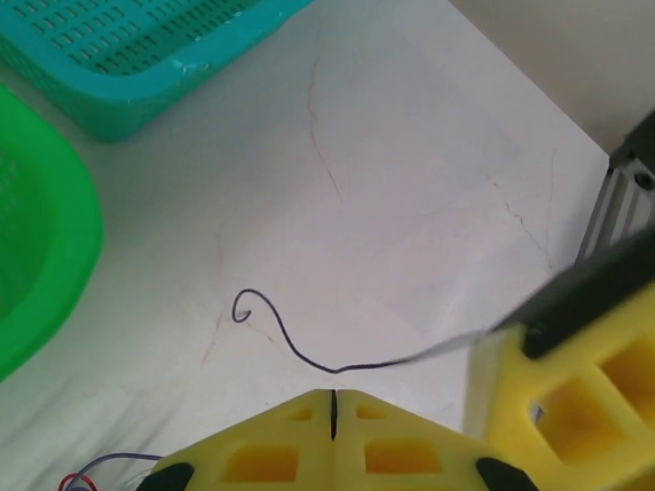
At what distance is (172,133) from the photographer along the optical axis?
314 mm

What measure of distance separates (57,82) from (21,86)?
123mm

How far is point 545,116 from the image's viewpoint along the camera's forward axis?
1.683 feet

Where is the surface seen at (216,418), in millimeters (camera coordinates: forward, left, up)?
(261, 64, -101)

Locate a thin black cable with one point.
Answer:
(290, 343)

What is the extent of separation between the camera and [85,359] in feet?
0.801

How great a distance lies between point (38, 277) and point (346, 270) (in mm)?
206

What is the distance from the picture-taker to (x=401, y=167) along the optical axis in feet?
1.285

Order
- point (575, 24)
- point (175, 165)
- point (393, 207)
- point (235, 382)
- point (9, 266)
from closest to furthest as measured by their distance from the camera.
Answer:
1. point (9, 266)
2. point (235, 382)
3. point (175, 165)
4. point (393, 207)
5. point (575, 24)

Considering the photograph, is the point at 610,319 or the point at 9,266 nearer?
the point at 610,319

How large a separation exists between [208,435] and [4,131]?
0.184 metres

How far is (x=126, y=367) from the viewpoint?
25.1cm

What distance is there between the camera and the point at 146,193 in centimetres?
29.1

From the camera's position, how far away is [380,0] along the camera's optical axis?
465 millimetres

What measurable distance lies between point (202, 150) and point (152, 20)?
113 millimetres

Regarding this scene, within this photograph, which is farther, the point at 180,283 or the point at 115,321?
the point at 180,283

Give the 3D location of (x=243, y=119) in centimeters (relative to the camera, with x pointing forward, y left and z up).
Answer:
(34.2, 6.4, 9.6)

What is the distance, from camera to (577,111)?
1.935ft
